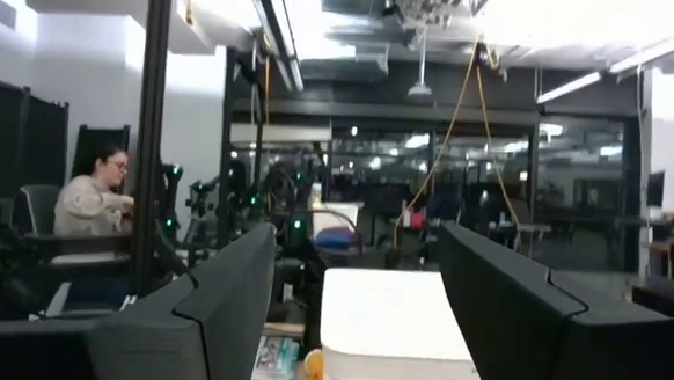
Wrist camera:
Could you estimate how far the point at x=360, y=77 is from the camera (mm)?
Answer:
4657 millimeters
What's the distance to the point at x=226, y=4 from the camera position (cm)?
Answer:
358.6 centimeters
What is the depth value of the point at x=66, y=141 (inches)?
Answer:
136.8 inches
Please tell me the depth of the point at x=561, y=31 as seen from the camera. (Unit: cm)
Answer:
387.5 centimeters
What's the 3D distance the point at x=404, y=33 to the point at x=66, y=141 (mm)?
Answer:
3648 millimeters
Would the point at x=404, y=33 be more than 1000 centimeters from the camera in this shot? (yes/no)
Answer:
no
